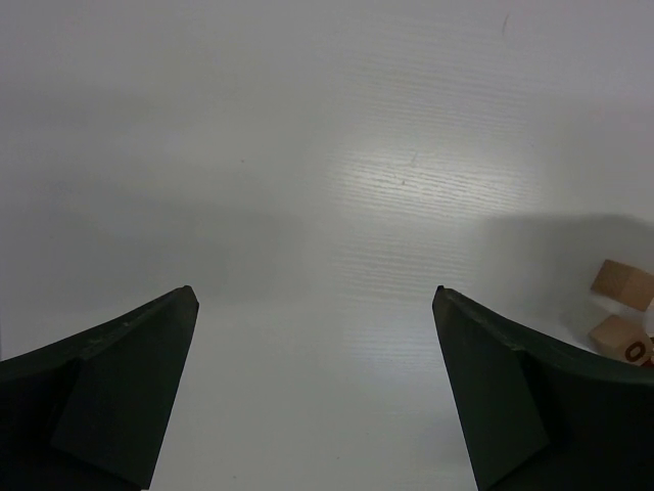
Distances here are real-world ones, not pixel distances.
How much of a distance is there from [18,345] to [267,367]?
0.177m

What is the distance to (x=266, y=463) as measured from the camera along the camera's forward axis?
0.329m

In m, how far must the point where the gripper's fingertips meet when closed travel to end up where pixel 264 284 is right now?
0.156

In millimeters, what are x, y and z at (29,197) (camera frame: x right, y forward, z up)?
(-201, 264, 32)

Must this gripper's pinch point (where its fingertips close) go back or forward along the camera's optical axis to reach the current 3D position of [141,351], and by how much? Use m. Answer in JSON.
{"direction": "back", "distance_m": 0.043}

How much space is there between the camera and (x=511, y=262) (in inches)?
12.79

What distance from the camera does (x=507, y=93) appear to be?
29.7cm

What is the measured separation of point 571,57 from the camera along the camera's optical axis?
11.73 inches

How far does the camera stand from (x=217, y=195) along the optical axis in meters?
0.282

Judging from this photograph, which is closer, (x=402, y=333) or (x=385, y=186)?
(x=385, y=186)

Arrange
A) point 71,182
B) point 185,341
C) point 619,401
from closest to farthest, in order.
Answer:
point 619,401, point 185,341, point 71,182

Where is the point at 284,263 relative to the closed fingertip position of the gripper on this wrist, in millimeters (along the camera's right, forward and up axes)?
(-28, 149, 6)

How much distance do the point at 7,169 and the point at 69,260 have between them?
6.9cm

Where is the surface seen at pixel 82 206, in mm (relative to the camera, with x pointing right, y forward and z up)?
(-169, 270, 27)

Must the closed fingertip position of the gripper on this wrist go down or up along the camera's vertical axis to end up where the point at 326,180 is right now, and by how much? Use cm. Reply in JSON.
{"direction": "up", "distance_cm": 6.6}

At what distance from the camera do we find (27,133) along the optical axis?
25.7 cm

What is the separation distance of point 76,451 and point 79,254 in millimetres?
235

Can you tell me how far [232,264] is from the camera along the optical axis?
29.3cm

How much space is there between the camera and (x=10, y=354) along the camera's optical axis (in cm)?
28.2

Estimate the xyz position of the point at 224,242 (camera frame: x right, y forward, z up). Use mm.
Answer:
(-77, 289, 2)

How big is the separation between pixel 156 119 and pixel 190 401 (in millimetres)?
210

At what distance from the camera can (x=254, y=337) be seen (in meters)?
0.306

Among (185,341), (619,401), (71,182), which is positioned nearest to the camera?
(619,401)

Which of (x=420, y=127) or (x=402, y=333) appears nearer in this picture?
(x=420, y=127)

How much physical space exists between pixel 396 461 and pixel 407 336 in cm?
11.8

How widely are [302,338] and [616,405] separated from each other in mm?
270
